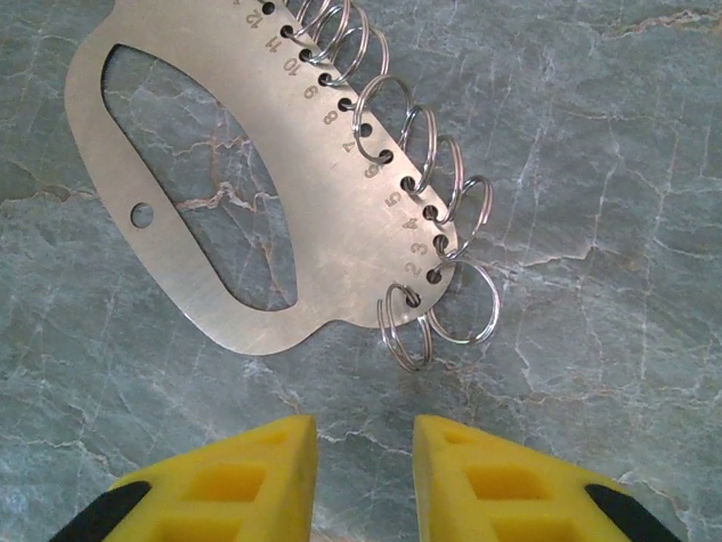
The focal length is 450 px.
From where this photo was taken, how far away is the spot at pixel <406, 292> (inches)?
4.8 inches

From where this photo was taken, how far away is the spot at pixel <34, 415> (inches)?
5.5 inches

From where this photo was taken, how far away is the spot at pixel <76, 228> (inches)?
5.6 inches

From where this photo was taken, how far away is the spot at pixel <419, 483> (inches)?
3.4 inches

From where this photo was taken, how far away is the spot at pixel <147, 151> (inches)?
5.5 inches

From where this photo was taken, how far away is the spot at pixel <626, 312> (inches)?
4.5 inches

